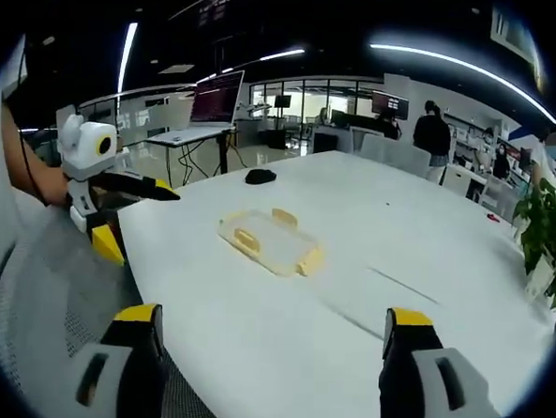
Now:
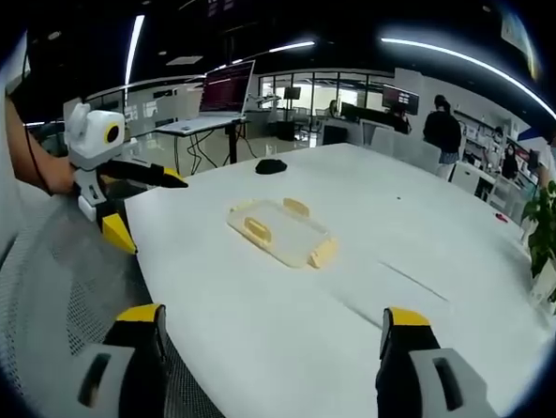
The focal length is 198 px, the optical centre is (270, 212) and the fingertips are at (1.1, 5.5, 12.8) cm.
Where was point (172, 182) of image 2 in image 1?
[163, 195]
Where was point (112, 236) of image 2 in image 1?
[101, 247]
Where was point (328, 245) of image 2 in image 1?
[316, 254]
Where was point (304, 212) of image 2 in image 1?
[292, 222]
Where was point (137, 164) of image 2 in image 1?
[129, 177]
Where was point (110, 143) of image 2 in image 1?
[102, 154]
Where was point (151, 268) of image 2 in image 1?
[144, 278]
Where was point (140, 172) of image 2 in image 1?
[132, 184]
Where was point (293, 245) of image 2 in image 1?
[281, 254]
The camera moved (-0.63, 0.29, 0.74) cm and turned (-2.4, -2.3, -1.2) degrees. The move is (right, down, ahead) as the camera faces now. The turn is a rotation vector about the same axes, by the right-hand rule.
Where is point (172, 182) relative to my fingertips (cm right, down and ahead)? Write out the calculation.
In image 1: (163, 195)
Lens distortion: too large to triangulate
Estimated depth ≈ 24.9 cm
Right of the camera ≈ -13.7 cm
Down from the camera ≈ -4.2 cm
From the fingertips = (right, down, depth) − fingertips = (-13.7, -4.2, 24.9) − (1.1, 5.5, 12.8) = (-14.8, -9.7, 12.1) cm
Between the fingers? no
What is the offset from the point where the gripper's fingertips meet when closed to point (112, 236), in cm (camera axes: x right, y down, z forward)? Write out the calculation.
In image 1: (101, 247)
Lens distortion: too large to triangulate
Estimated depth ≈ 15.2 cm
Right of the camera ≈ -16.0 cm
Down from the camera ≈ 2.4 cm
From the fingertips = (right, down, depth) − fingertips = (-16.0, 2.4, 15.2) − (1.1, 5.5, 12.8) = (-17.1, -3.1, 2.4) cm
Between the fingers? no
